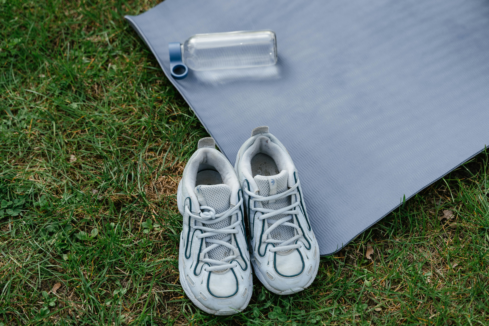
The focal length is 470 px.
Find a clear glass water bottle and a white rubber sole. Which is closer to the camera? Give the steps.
Clear glass water bottle: at (230, 50), depth ≈ 88.0 cm
White rubber sole: at (184, 278), depth ≈ 66.1 cm
Comparison: 66.1 < 88.0
Closer to the camera: white rubber sole
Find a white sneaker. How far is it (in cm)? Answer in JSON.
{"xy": [213, 234], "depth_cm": 65.1}
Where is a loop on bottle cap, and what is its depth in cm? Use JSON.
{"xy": [176, 61], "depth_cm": 84.2}
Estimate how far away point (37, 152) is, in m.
0.799
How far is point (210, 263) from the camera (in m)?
0.654
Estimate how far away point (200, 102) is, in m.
0.816
